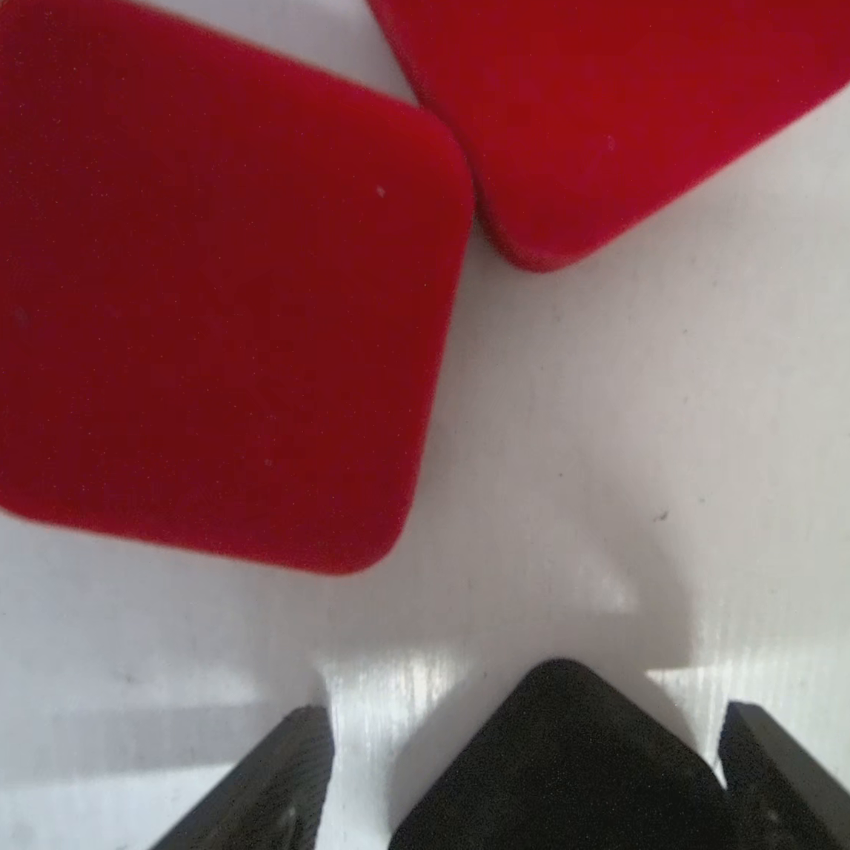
Question: Fingertips to the cropped red box at <634, 91>: how far? Round it.
Answer: Close to 10 cm.

